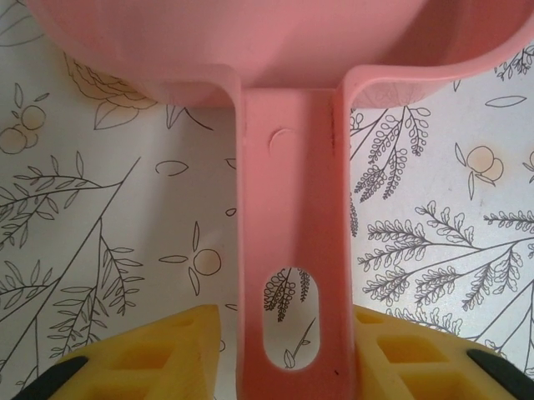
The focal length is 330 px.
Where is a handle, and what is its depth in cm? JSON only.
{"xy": [294, 192], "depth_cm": 7.9}
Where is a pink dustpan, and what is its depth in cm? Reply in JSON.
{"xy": [294, 62], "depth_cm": 10.8}
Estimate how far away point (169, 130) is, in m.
0.11
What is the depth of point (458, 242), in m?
0.11
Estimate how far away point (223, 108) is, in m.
0.11
